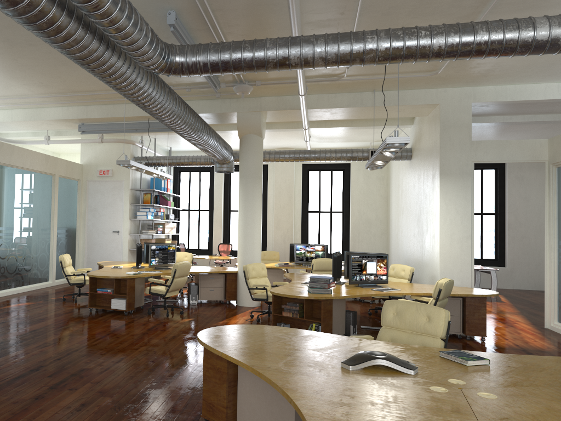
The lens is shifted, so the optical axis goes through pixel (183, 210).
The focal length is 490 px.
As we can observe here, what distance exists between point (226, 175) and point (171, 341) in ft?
36.4

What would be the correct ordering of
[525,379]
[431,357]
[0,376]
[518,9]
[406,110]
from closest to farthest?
[525,379]
[431,357]
[0,376]
[518,9]
[406,110]

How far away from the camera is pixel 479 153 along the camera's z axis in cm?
909

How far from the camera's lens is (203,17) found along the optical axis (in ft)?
21.0

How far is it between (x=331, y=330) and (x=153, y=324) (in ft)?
9.71

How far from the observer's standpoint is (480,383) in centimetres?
303

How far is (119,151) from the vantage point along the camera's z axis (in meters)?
14.5

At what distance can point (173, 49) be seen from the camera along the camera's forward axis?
5.33 meters

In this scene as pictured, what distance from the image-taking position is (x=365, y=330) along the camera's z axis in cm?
821

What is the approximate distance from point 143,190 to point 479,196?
58.2 ft

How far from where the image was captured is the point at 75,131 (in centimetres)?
1430

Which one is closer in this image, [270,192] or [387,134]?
[387,134]

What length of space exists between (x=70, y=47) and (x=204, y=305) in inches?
276

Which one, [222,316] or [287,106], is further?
[287,106]

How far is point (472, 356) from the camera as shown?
11.6 feet

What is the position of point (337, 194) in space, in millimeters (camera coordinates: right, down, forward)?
(7597, -769, 23920)

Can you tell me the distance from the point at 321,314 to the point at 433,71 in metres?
4.75

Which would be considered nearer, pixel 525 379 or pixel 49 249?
pixel 525 379

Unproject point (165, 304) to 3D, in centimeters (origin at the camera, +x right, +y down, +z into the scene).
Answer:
(-35, 180, 932)

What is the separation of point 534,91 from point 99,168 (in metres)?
10.7

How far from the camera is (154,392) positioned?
489 centimetres

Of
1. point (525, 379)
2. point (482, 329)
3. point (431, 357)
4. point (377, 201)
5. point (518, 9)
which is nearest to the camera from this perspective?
point (525, 379)

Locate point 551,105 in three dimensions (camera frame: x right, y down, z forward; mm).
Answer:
(7851, -2238, 10366)
